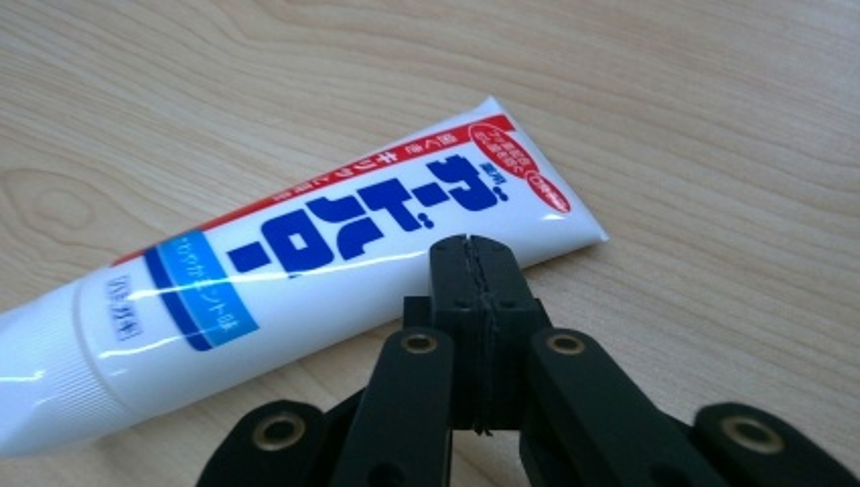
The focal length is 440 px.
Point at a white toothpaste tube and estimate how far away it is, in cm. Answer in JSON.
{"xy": [295, 272], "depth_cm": 10.3}
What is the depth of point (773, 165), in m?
0.141
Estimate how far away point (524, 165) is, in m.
0.128
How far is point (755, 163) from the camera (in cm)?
14.2
